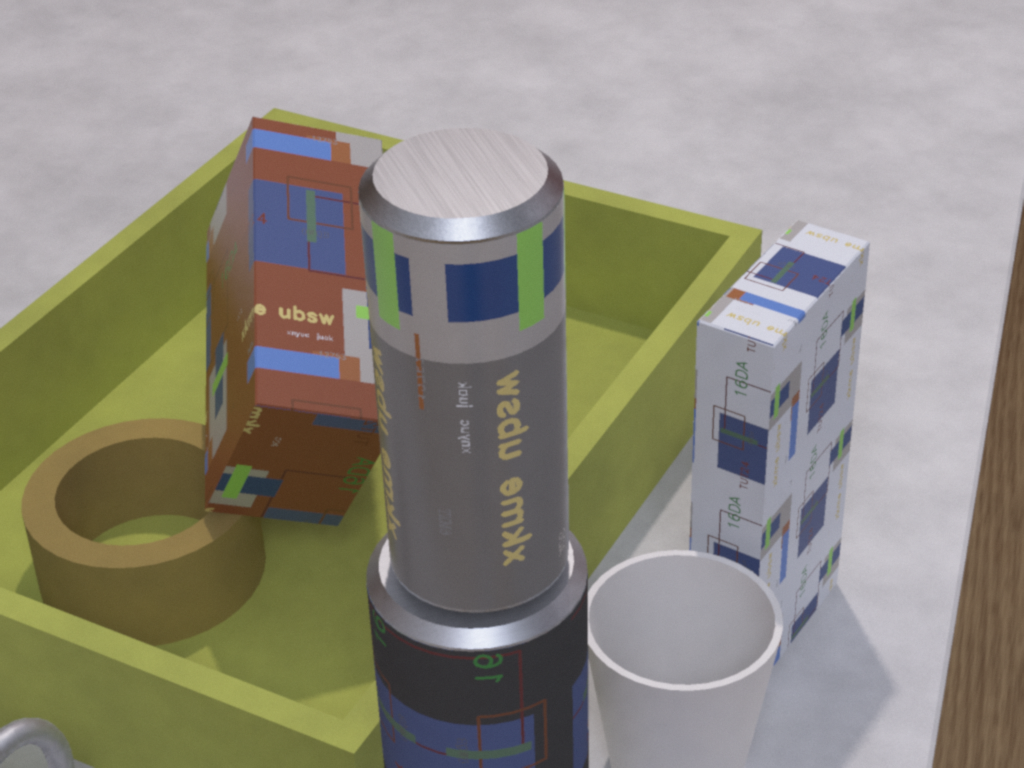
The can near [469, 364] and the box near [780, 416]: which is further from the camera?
The box sits farther back.

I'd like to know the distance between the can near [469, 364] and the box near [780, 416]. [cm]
About 28.9 centimeters apart.

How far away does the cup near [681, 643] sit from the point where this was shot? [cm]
Around 83.0 centimeters.

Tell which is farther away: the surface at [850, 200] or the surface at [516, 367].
Farther: the surface at [850, 200]

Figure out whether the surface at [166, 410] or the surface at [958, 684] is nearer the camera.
The surface at [166, 410] is closest.

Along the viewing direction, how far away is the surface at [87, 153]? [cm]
The surface at [87, 153] sits about 124.8 centimeters away.

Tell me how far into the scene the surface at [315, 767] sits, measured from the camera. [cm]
75.6 centimeters.

